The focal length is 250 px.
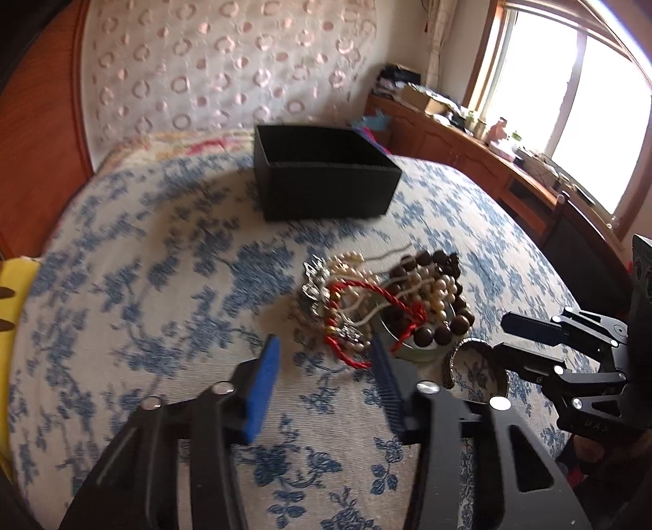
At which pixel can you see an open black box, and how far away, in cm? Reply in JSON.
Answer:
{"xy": [326, 179], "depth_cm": 20.0}

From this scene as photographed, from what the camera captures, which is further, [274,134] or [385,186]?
[274,134]

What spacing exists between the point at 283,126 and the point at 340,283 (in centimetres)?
21.7

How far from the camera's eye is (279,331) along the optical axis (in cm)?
15.2

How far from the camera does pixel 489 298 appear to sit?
0.209 m

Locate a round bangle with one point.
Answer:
(449, 362)

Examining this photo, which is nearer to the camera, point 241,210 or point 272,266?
point 272,266

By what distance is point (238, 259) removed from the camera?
185mm

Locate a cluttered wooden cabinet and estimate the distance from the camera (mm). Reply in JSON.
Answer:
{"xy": [469, 143], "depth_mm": 1157}

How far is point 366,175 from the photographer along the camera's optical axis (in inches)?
8.19

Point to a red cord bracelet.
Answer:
[342, 288]

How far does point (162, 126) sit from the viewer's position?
4.603 feet

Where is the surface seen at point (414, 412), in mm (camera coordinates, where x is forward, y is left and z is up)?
(68, -28, -43)

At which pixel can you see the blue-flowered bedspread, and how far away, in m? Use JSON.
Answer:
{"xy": [163, 285], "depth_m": 0.155}

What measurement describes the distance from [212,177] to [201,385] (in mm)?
236

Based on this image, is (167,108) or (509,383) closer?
(509,383)

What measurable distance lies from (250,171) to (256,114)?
1.908m

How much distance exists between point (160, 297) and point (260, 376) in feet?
0.373

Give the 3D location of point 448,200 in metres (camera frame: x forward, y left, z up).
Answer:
(0.329, -0.182, 0.115)

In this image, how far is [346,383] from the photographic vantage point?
137 mm

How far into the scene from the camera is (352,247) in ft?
0.711

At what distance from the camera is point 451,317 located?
0.159 metres
